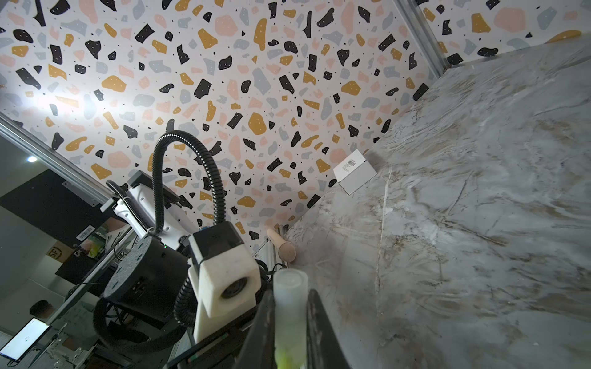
distance from the translucent pen cap at pixel 289,286 to the surface at 339,269 is roughly 37.2 cm
Seen from the camera, the translucent pen cap at pixel 289,286 lies at a depth of 8.9 cm.
Seen from the camera, of the surface at 274,24 and the surface at 529,133 the further one is the surface at 274,24.
